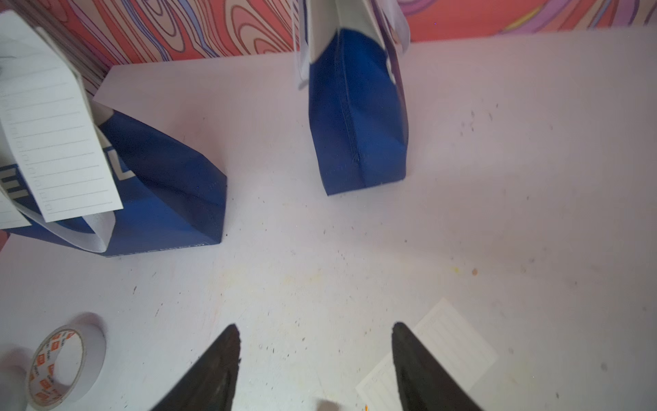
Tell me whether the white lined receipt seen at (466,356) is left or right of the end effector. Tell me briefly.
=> Easy: right.
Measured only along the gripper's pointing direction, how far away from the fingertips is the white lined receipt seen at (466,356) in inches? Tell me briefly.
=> The white lined receipt seen at (466,356) is 3.7 inches ahead.
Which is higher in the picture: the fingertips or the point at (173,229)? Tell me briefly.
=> In the picture, the point at (173,229) appears higher than the fingertips.
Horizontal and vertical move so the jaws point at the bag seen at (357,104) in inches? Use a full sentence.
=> Move 1.4 inches right and 2.7 inches up to align with the bag seen at (357,104).
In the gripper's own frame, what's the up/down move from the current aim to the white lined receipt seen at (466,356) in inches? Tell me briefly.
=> 6.3 inches down in the tool frame.
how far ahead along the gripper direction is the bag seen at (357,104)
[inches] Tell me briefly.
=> Around 6.9 inches forward.
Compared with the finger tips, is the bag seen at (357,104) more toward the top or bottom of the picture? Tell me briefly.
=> The bag seen at (357,104) is closer to the top edge than the finger tips.
